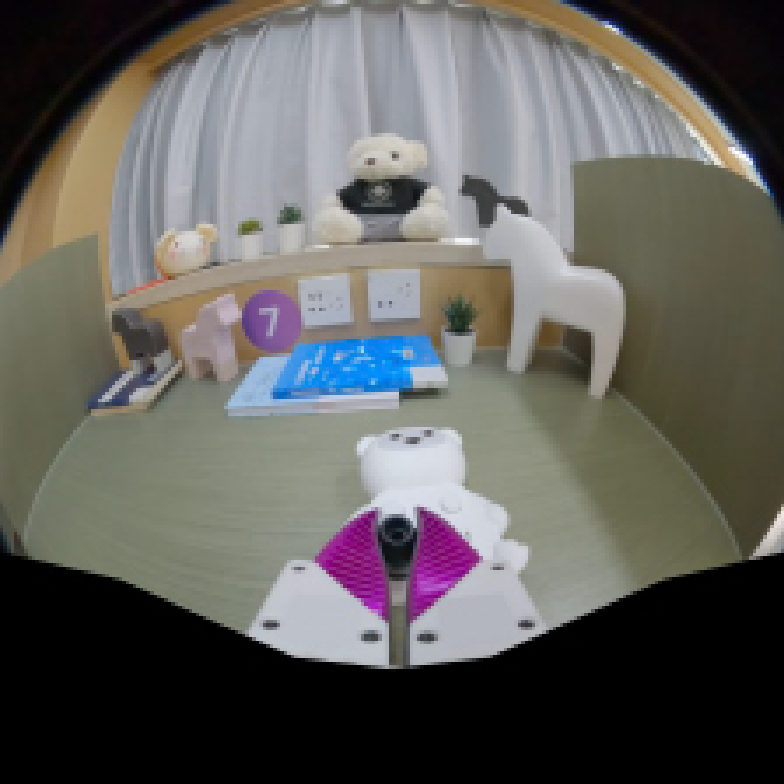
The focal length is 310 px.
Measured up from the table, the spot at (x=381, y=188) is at 30.2 centimeters.
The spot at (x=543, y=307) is 11.6 centimeters above the table.
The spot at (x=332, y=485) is 0.0 centimeters above the table.
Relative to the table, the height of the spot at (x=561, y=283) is 15.7 centimeters.
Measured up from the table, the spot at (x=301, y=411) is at 0.0 centimeters.
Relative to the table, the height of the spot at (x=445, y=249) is 18.3 centimeters.
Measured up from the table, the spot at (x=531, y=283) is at 14.8 centimeters.
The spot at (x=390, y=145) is 39.4 centimeters above the table.
